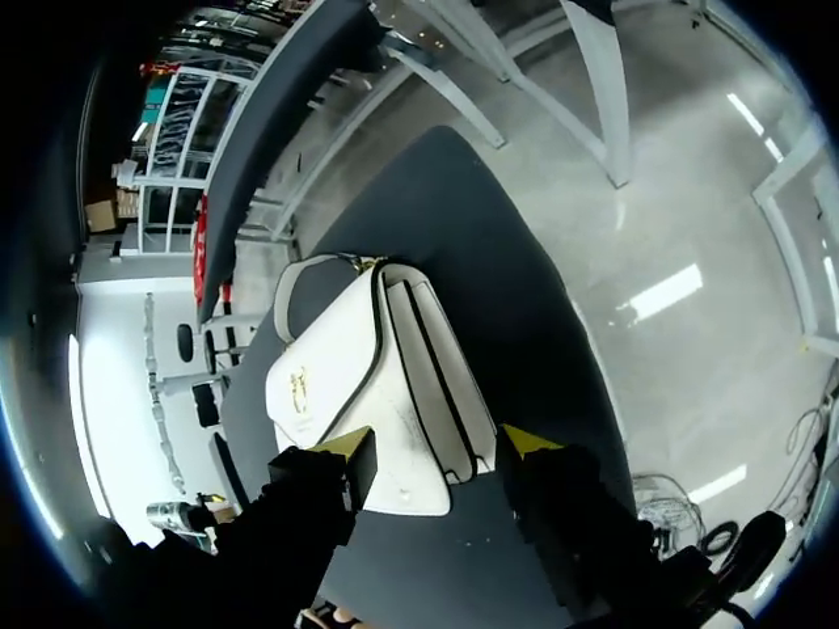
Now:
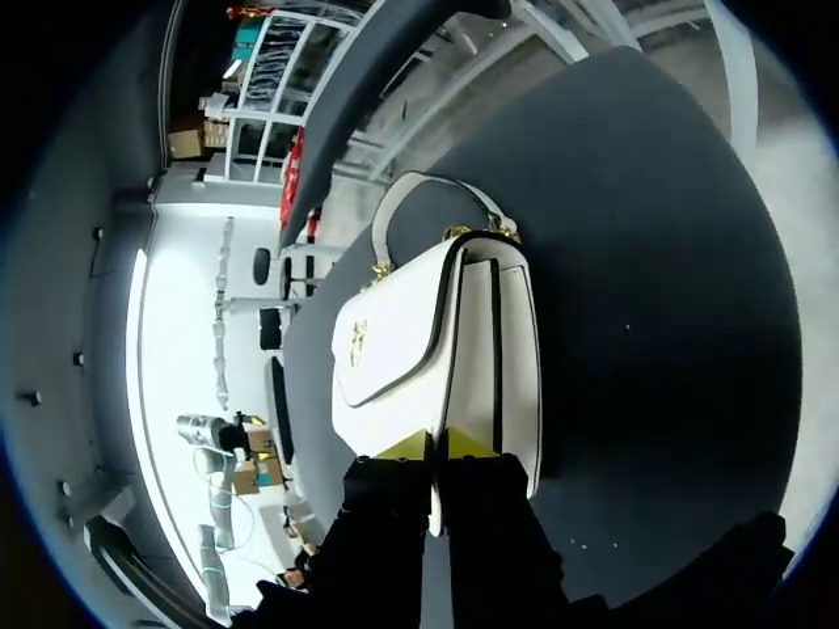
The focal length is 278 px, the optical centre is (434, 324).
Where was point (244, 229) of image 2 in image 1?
[164, 305]
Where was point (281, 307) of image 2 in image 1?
[211, 381]
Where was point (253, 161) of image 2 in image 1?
[164, 230]
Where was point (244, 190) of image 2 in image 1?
[158, 262]
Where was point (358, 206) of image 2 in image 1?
[265, 266]
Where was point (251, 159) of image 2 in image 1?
[161, 227]
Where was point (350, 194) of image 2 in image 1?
[256, 256]
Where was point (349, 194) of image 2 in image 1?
[255, 256]
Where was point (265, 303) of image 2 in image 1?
[196, 379]
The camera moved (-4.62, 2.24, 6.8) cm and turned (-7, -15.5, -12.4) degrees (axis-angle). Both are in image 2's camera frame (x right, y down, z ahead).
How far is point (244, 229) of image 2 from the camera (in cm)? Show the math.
In image 1: (164, 305)
Lens distortion: too large to triangulate
Depth by eye ≈ 283.3 cm
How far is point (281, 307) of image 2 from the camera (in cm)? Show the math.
In image 1: (211, 381)
Lens distortion: too large to triangulate
Depth by eye ≈ 190.5 cm
